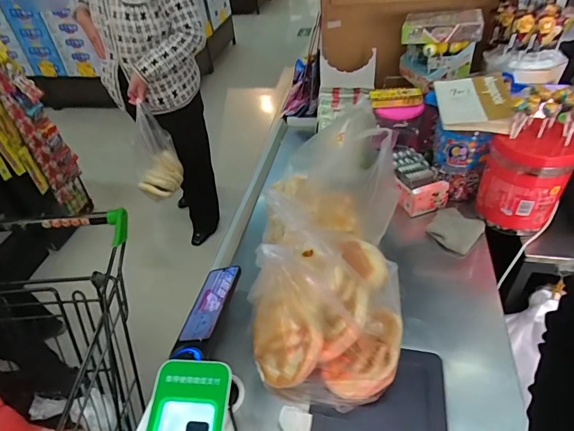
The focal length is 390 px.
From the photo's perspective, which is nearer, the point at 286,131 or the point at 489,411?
the point at 489,411

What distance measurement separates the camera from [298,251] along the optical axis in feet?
2.433

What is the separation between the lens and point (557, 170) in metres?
0.698

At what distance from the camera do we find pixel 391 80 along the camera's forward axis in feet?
3.528

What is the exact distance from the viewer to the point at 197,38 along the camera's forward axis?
1387 millimetres

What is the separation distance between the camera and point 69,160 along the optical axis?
2087mm

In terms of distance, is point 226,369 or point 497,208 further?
point 497,208

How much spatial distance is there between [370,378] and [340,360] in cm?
5.1

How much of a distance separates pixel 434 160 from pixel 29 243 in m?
1.961

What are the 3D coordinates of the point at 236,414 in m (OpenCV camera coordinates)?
(-0.077, 0.308, 0.601)

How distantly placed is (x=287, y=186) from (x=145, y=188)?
85.8 cm

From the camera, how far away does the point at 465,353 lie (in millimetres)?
635

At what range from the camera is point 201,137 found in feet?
5.761

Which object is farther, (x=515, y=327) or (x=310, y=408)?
(x=515, y=327)

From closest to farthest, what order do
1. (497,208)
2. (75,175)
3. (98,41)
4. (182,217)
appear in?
(497,208) < (98,41) < (75,175) < (182,217)

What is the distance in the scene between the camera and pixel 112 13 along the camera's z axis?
1.326 meters

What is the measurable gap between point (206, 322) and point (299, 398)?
7.46 inches

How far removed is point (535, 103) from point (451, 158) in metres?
0.191

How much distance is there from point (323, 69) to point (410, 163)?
16.37 inches

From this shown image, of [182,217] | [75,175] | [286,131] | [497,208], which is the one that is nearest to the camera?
[497,208]

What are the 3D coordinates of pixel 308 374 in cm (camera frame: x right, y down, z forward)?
(3.2, 23.5, 57.6)

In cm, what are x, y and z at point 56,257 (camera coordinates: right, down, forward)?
(-122.3, 22.2, 206.0)

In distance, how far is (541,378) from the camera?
371 mm
